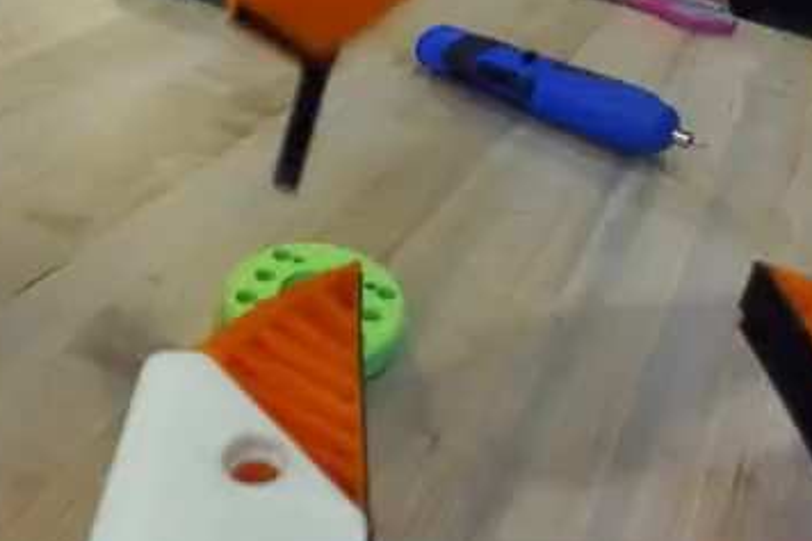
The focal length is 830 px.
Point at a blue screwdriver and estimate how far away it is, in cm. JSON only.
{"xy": [598, 106], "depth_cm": 57.9}
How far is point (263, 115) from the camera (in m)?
0.57
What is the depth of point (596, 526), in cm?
34.2
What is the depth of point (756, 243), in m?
0.53
